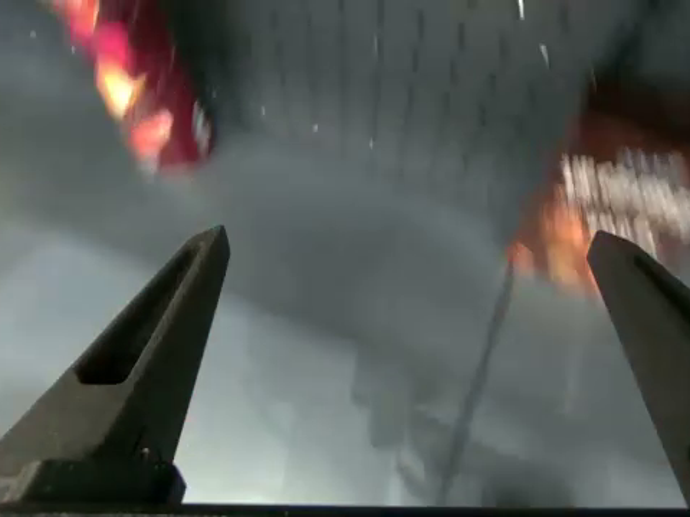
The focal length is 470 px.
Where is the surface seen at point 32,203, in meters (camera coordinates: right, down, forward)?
(-0.261, -0.046, 0.411)

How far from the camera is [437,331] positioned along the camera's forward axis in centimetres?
35.3

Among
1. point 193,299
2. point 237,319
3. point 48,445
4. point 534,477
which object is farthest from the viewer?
point 237,319

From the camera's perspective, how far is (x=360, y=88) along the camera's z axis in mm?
353

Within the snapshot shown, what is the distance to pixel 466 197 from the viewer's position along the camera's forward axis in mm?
400

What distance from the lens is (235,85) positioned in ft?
1.304

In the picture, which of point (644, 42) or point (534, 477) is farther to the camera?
point (534, 477)

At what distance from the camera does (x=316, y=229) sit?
0.398 metres

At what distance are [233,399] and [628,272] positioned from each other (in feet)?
0.928

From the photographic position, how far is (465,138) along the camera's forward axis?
0.354 m

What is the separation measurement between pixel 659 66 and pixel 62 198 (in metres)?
0.452

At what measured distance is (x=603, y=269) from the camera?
0.112 metres

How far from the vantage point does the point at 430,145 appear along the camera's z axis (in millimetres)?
371

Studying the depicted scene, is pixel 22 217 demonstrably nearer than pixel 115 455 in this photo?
No

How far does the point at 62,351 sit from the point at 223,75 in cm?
24.4

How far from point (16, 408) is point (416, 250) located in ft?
0.995

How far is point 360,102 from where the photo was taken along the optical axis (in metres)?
0.364

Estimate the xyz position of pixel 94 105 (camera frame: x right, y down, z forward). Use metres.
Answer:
(-0.242, -0.148, 0.469)

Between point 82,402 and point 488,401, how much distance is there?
300 millimetres

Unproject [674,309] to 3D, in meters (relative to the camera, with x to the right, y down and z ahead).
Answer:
(0.066, 0.010, 0.089)

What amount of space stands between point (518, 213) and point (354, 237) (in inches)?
5.28

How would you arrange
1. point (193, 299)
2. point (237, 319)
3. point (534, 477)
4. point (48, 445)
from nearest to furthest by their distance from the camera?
point (48, 445), point (193, 299), point (534, 477), point (237, 319)

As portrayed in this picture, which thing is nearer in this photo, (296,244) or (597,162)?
(597,162)
